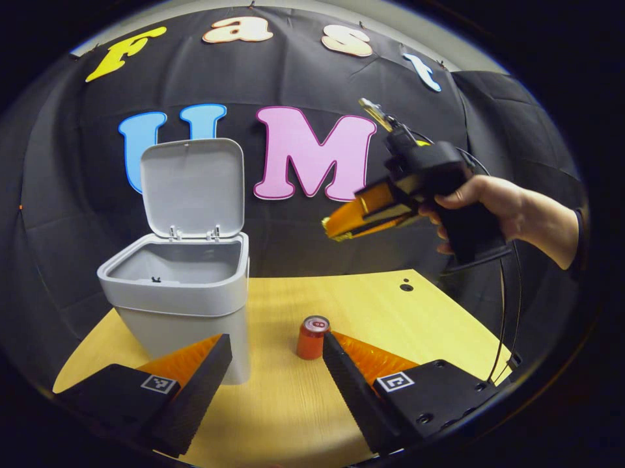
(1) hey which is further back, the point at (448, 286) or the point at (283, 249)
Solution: the point at (448, 286)
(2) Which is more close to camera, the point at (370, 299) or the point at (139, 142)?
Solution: the point at (139, 142)
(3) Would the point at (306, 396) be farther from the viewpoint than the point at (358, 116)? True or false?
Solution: false
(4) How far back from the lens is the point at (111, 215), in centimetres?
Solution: 43.9 centimetres
